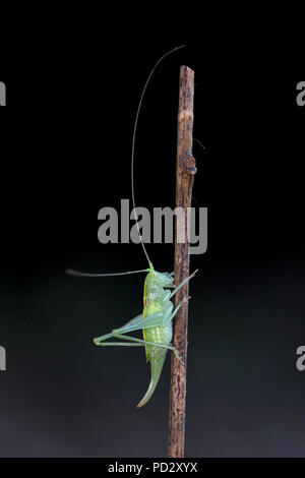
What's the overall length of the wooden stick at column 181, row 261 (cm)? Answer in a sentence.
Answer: I make the wooden stick at column 181, row 261 about 6.2 cm.
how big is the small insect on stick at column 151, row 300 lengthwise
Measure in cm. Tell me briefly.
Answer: Best guess, 5.9 cm.
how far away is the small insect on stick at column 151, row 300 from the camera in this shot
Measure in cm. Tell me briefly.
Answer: Close to 12.0 cm.
